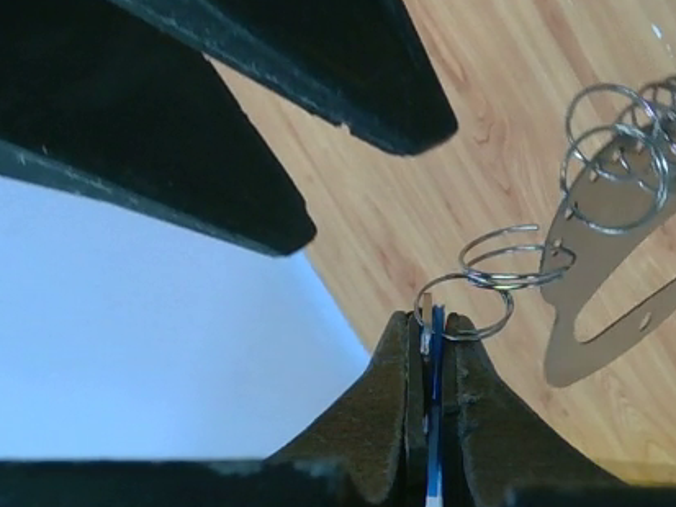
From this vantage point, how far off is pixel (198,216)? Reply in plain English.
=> Pixel (198,216) has a depth from the camera of 15.1 cm.
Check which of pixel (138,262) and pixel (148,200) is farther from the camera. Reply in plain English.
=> Of the pair pixel (138,262) and pixel (148,200), the one farther out is pixel (138,262).
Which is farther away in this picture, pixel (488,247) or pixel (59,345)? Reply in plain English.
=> Of pixel (488,247) and pixel (59,345), the one with the larger depth is pixel (59,345).
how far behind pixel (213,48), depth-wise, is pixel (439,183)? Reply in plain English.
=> Depth-wise, pixel (439,183) exceeds pixel (213,48) by 44.9 cm.
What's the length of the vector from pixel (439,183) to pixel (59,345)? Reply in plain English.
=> Going straight from pixel (439,183) to pixel (59,345) covers 38.9 cm.
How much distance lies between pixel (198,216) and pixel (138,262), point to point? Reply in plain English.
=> Measured in 3D, the distance from pixel (198,216) to pixel (138,262) is 61.2 cm.
